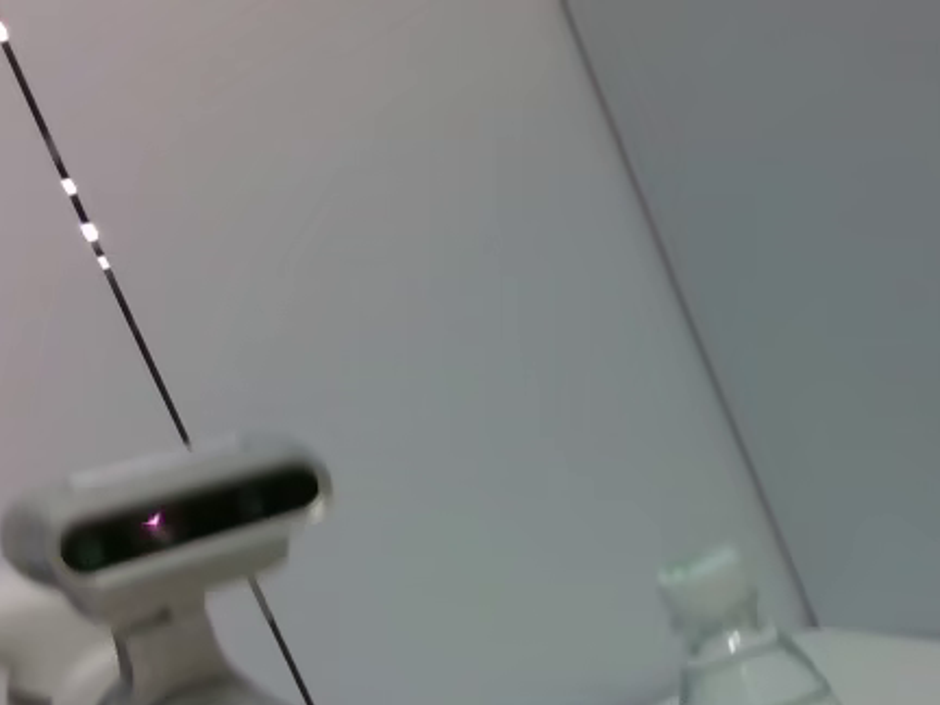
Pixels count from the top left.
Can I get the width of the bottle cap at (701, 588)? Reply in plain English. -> 0.030 m or so.
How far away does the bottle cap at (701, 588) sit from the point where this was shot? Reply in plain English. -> Around 0.451 m.
